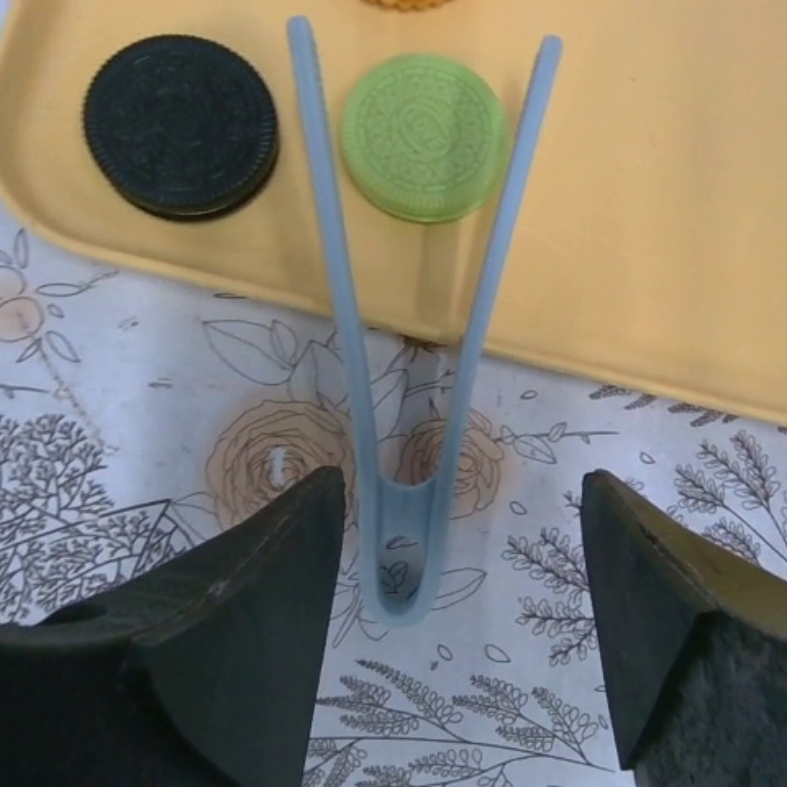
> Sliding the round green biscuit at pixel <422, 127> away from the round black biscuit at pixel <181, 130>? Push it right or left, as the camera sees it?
right
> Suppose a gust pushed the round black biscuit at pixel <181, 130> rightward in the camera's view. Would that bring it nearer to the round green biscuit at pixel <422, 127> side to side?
yes
